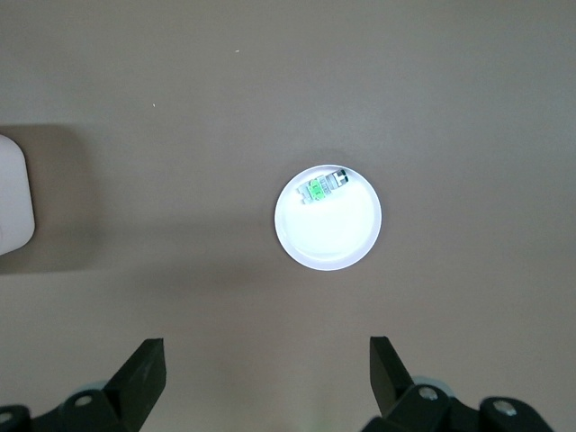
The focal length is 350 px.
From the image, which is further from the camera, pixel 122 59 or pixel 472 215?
pixel 472 215

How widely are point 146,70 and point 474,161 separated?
0.58 metres

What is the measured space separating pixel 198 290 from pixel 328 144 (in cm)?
34.8

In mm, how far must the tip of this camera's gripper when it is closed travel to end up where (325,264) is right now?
460

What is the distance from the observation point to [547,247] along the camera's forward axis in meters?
0.63

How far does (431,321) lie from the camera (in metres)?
0.65

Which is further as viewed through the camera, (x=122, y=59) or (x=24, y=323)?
(x=24, y=323)

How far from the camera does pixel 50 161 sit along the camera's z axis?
1.955 ft

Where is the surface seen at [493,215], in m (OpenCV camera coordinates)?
(0.366, -0.003, 0.621)

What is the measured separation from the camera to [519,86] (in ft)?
1.94

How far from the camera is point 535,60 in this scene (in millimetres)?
586

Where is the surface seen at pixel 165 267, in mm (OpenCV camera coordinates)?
(-224, 90, 625)

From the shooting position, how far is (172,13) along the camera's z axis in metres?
0.57

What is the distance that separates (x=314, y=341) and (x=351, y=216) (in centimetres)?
24.4

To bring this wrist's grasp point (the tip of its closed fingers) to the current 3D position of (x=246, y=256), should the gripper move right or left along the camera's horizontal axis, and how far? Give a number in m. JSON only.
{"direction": "left", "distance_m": 0.068}

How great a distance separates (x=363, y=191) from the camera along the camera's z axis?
23.84 inches

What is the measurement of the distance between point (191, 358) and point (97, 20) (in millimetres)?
609

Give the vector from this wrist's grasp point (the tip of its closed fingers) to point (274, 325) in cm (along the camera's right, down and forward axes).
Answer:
(-1.9, 13.9, 47.9)

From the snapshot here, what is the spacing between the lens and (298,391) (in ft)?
2.17

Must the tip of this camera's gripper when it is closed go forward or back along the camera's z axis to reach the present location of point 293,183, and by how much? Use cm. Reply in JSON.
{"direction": "forward", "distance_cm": 43.2}

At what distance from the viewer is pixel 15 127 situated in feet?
1.93

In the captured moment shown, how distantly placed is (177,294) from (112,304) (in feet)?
0.40

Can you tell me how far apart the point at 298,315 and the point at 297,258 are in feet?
0.36

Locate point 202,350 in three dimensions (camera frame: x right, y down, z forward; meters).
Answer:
(-0.162, 0.248, 0.647)

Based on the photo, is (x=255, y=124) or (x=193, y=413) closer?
(x=255, y=124)
